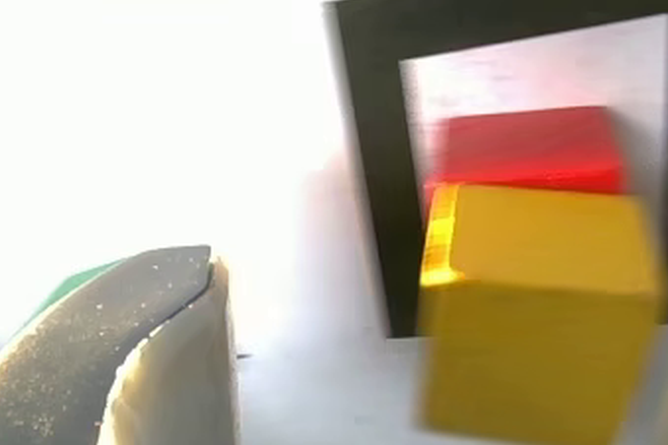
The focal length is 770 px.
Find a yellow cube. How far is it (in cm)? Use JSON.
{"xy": [546, 286], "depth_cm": 14.3}
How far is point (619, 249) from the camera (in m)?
0.15
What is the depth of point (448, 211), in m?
0.17
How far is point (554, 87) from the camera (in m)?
0.19
